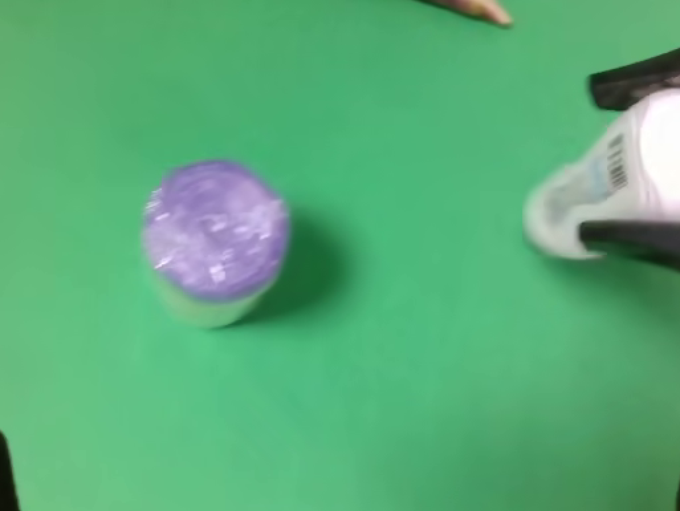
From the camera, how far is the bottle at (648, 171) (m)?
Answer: 0.297 m
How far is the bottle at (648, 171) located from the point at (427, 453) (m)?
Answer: 0.223 m
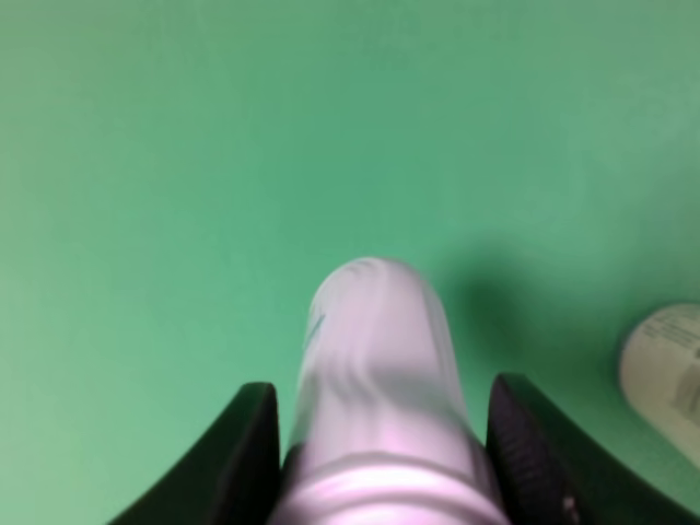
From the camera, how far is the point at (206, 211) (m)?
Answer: 0.336 m
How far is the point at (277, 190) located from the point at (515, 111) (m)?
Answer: 0.126 m
